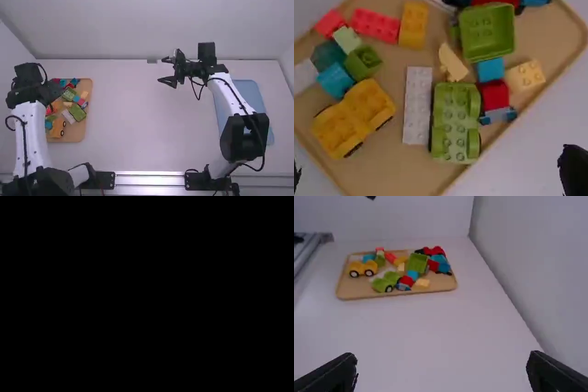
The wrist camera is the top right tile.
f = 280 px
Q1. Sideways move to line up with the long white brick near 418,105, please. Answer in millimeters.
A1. left 12 millimeters

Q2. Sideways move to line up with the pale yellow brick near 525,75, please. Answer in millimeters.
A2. right 123 millimeters

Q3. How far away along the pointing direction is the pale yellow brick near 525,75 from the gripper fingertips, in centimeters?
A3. 23.5 centimeters

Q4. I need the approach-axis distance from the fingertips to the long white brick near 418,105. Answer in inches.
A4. 8.5 inches

